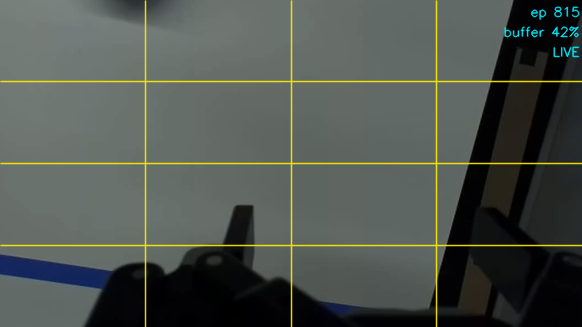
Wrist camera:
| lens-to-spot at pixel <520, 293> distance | 12.9 cm |
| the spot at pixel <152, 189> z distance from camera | 45.3 cm |
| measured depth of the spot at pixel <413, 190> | 48.2 cm |
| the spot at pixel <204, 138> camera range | 44.9 cm |
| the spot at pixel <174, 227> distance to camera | 46.3 cm |
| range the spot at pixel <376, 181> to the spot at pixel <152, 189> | 25.5 cm |
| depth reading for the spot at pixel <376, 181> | 47.6 cm |
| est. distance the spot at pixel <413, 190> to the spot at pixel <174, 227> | 28.1 cm |
